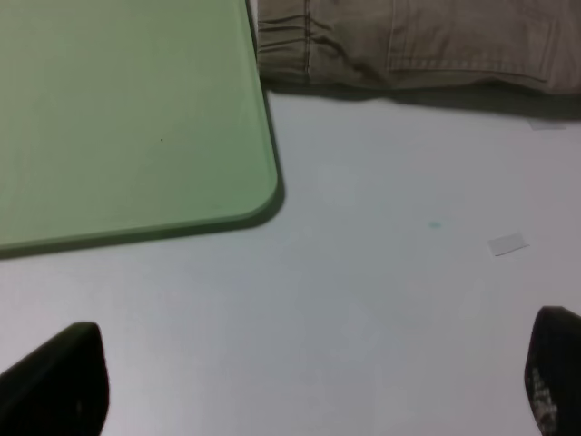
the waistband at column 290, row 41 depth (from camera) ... 43.0 centimeters
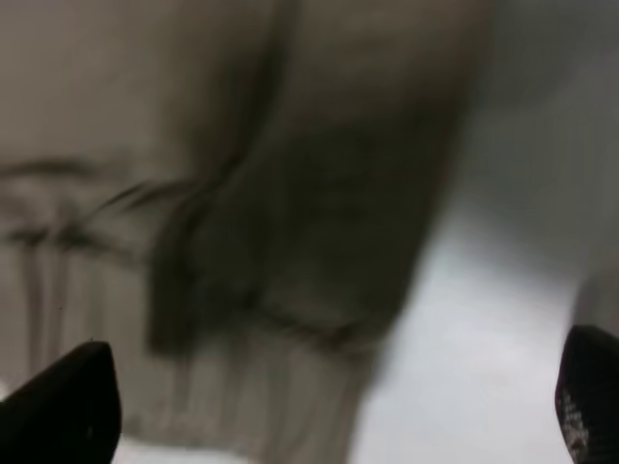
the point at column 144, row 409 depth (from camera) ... 16.5 centimeters
